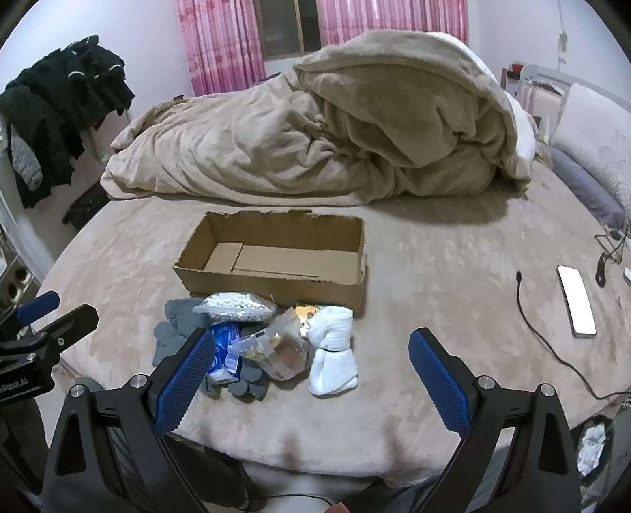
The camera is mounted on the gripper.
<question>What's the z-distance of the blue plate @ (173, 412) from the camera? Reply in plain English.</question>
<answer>The camera can't see the blue plate from here.</answer>
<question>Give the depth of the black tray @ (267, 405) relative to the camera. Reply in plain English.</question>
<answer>The camera can't see the black tray from here.</answer>
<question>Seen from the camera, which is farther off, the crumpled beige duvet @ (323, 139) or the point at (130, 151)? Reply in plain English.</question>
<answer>The point at (130, 151).</answer>
